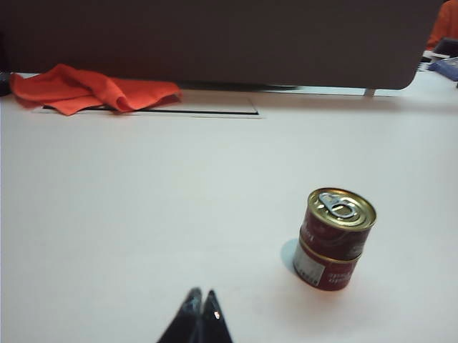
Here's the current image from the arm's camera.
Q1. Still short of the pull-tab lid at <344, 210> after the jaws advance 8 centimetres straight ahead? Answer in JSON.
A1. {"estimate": true}

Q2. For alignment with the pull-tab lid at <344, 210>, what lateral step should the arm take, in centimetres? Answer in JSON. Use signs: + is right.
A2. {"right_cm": 9.3}

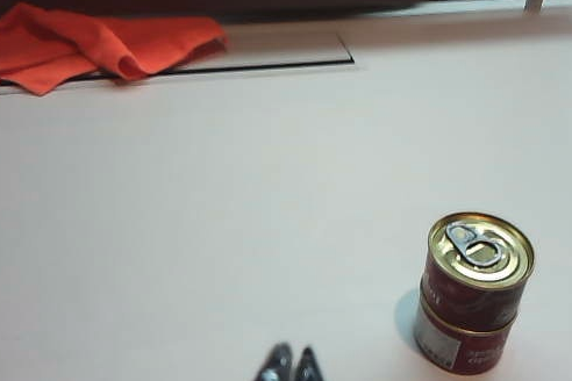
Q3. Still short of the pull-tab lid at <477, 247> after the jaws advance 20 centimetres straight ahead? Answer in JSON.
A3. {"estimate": false}

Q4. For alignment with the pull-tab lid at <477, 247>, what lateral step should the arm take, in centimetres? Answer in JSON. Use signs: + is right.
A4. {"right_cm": 7.4}

